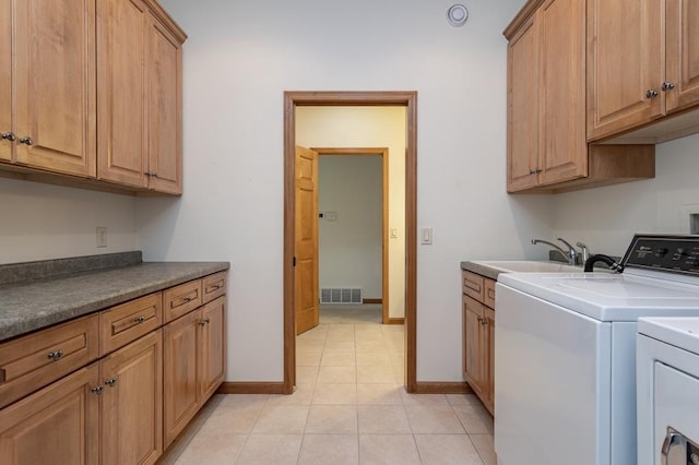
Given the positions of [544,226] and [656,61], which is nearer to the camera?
[656,61]

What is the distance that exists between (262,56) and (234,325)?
5.99 feet

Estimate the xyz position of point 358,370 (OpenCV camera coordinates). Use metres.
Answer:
(0.07, 1.07, 2.77)

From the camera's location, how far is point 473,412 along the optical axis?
2166mm

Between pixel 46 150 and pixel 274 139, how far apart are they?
50.7 inches

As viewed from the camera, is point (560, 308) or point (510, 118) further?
point (510, 118)

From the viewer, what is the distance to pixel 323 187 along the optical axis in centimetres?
546

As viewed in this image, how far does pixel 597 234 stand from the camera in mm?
2051

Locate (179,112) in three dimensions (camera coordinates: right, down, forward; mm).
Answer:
(-1116, -786, 2361)

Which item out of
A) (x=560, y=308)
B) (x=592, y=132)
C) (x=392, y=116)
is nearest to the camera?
(x=560, y=308)

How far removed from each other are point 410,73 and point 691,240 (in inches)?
70.5

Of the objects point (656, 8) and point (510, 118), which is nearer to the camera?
point (656, 8)

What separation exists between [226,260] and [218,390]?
863 mm

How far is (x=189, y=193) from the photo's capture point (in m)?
2.42

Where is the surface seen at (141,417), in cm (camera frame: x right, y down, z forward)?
(-83, 74, 144)

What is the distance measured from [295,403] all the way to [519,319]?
156cm

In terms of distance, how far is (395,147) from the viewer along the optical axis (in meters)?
4.04

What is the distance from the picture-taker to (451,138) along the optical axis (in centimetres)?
243

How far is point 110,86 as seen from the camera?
1683 millimetres

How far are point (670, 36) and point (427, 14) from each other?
5.07ft

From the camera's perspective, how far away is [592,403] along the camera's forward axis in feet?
2.96

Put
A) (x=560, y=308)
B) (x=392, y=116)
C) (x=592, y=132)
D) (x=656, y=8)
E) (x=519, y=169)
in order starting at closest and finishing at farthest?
(x=560, y=308)
(x=656, y=8)
(x=592, y=132)
(x=519, y=169)
(x=392, y=116)

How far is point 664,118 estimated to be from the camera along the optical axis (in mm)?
1291
